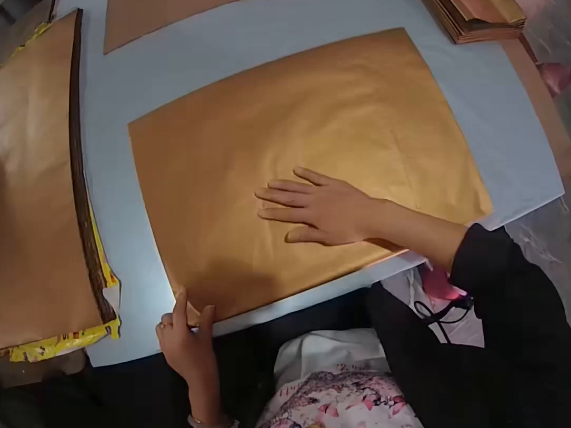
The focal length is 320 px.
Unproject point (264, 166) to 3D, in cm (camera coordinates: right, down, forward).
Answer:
(-3.1, -6.9, 46.7)

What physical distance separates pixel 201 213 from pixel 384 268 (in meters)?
0.280

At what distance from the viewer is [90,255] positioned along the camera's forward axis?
0.454 m

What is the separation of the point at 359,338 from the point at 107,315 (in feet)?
1.324

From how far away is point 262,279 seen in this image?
0.456 metres

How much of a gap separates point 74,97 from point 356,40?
52.8 centimetres

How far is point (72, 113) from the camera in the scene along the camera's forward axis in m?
0.493

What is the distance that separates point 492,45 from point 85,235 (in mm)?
798

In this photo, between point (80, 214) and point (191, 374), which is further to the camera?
point (80, 214)

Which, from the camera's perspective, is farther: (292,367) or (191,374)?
(292,367)

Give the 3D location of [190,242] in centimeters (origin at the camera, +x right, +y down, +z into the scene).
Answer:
(-13.9, 4.1, 45.8)

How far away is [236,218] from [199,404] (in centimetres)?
27.1

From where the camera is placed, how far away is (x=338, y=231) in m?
0.412

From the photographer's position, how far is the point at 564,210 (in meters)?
0.924

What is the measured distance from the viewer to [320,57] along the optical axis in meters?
0.457

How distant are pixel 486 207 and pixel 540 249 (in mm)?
752

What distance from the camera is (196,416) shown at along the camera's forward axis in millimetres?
373

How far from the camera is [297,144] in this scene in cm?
46.9

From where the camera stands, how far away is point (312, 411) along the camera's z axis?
0.258 meters

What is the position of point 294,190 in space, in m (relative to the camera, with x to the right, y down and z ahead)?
(0.013, -0.033, 0.442)
